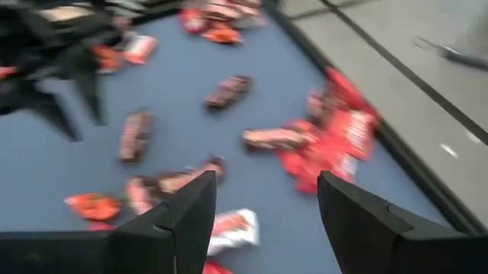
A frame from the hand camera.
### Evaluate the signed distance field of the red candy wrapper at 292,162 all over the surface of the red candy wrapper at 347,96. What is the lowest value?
0.102 m

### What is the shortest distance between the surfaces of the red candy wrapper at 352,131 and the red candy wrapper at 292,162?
0.051 m

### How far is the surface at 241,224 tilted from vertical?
71°

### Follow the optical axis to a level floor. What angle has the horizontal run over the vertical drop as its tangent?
34°

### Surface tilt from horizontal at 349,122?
21°

